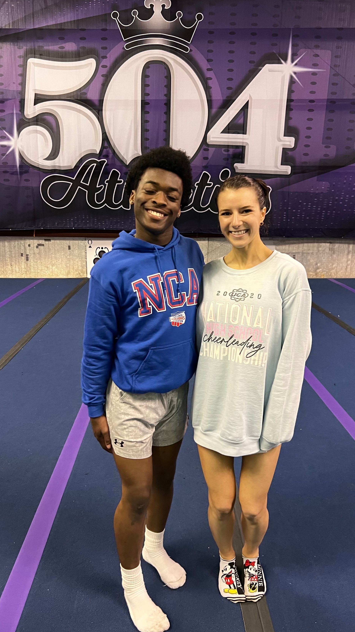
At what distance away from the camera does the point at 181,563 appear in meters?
1.84

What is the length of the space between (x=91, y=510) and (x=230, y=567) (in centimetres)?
81

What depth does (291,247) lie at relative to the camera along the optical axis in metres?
6.92

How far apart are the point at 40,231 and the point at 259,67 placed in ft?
14.2

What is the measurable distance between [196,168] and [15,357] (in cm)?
417

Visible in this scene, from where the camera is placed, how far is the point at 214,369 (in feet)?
4.72

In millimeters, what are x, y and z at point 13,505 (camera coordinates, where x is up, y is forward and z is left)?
(-1015, 2182, 882)

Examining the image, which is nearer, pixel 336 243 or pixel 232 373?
pixel 232 373

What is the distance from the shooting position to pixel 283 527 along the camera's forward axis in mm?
2055

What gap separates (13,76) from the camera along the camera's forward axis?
614 centimetres

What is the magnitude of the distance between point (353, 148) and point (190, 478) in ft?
19.6

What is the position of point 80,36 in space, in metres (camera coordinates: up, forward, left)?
(4.23, 6.07, 1.46)

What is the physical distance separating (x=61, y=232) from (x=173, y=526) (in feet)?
18.7

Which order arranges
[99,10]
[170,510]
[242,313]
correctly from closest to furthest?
[242,313]
[170,510]
[99,10]

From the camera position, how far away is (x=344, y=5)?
5.91m

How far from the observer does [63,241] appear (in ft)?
22.4

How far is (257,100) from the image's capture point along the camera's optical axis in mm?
6166

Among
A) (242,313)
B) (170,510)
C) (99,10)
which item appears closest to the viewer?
(242,313)

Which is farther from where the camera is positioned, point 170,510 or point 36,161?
point 36,161

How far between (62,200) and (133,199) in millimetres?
5636

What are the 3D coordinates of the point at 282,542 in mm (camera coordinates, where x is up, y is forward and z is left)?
(-1097, 1966, -508)

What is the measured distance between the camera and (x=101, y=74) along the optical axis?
20.2ft
